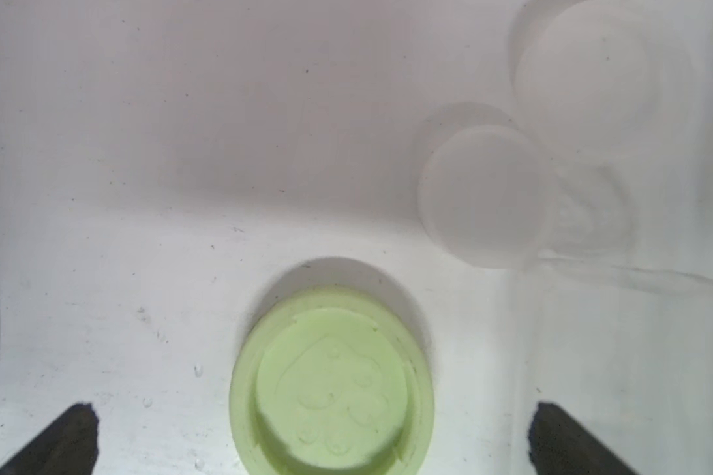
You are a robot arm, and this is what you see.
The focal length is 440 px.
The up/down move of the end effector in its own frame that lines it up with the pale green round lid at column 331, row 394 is 0.065 m down.
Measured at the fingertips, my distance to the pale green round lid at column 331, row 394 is 0.089 m.
